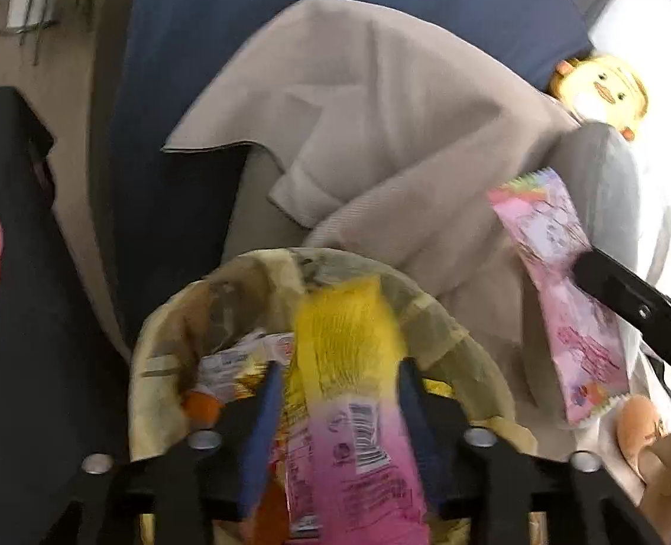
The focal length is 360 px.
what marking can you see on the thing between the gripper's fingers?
it has a black and white barcode printed on it.
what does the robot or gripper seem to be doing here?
putting a wrapper in the trash
How much distance separates the camera from the pink wrapper at column 560, row 308? [cm]
13.6 centimeters
how far between the surface at column 581, row 277 and the bin at column 466, row 362
[cm]
12.7 centimeters
Depth estimate for the surface at column 265, row 525, please. [cm]
13.4 centimeters
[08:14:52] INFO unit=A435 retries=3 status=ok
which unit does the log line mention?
the log line mentions unit A435.
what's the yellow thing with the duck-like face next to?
it's next to something dark blue and a rounded grey thing.
How much distance separates the camera from the bin at column 466, row 362? [cm]
24.0 centimeters
